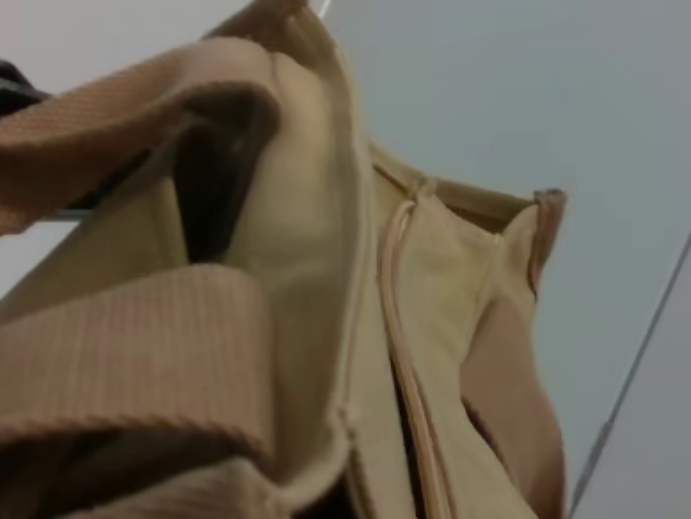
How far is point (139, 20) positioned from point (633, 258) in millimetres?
401

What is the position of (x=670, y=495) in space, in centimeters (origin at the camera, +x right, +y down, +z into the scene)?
(17.0, 12.4, 55.0)

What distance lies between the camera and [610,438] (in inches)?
22.75

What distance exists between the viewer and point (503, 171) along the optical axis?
0.682 m

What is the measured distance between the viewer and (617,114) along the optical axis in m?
0.641

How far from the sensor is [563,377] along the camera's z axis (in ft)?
1.994

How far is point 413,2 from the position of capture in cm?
79.0

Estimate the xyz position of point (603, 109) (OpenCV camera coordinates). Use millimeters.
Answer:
(157, -92, 649)

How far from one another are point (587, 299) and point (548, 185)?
0.082m

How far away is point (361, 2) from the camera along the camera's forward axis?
2.721ft

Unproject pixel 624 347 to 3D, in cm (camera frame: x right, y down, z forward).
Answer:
(15.5, 4.9, 58.8)

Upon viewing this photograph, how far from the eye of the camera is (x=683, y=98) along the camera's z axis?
617 mm

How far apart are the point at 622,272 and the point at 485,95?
0.173 m

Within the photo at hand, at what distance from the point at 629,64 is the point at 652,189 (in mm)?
86

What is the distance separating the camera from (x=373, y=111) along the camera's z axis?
2.561 feet

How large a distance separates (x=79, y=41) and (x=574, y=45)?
0.341 meters

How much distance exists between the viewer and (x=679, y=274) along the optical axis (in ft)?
1.913
